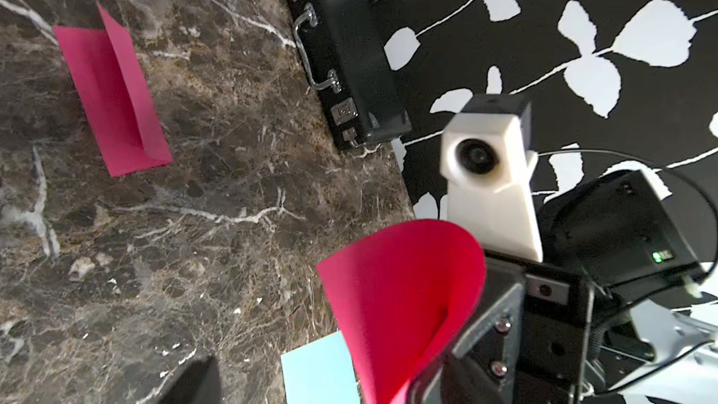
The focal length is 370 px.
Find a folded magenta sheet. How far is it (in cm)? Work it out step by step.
Position in the image: (111, 100)
Edges: (82, 103), (145, 79)
Size in pixels = √((145 − 82)² + (103 − 79)²) = 67 px
True size ≈ 5.5 cm
Depth = focal length × true size / size in pixels = 370 × 5.5 / 67 = 30.4 cm
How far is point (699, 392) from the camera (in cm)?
25.9
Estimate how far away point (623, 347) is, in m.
0.252
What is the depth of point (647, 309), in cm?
26.8
